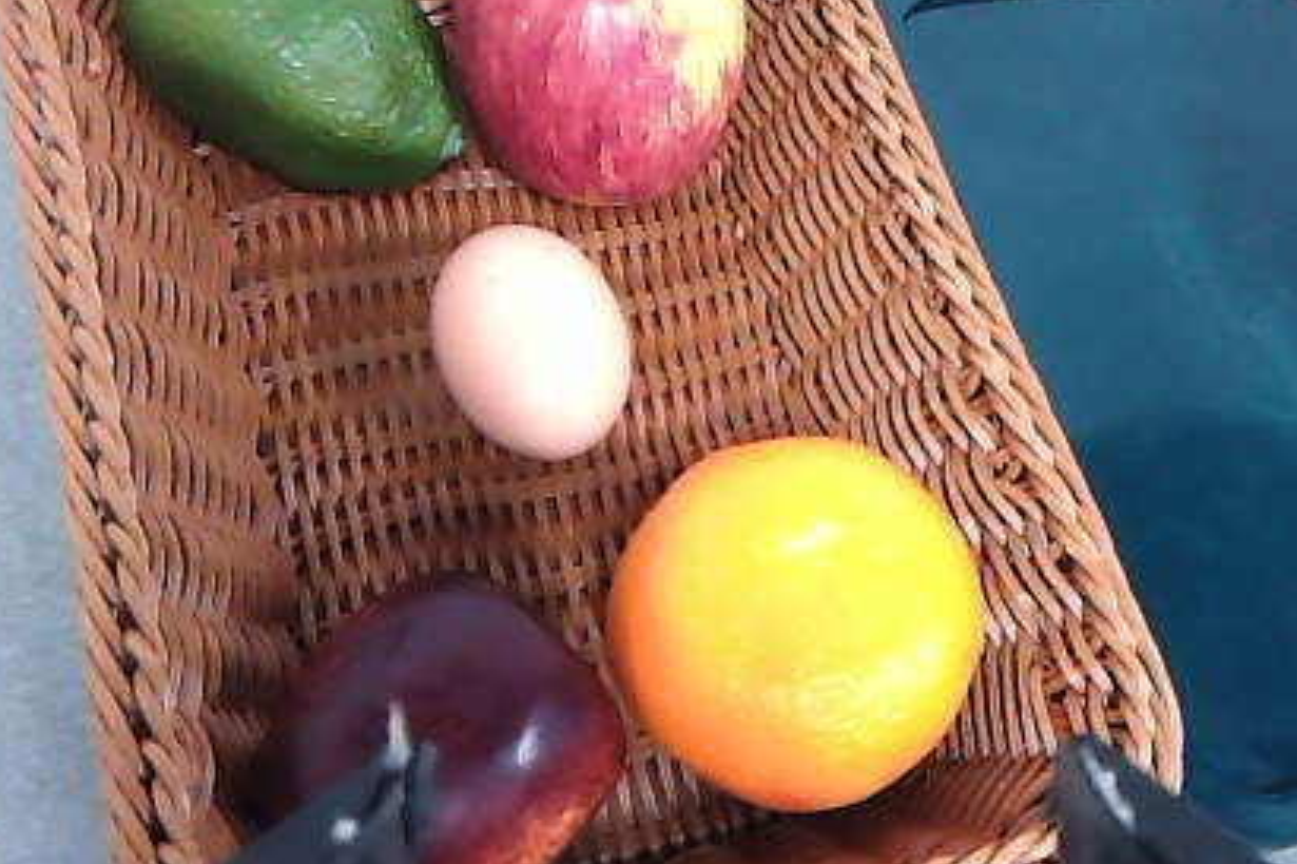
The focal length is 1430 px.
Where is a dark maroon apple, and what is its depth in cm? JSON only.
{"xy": [520, 726], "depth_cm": 26.0}
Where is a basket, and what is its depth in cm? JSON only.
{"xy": [267, 454], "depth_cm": 33.7}
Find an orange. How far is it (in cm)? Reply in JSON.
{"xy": [795, 596], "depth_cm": 27.8}
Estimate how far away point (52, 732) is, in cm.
31.2
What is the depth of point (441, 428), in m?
0.35
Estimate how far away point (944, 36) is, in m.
0.44
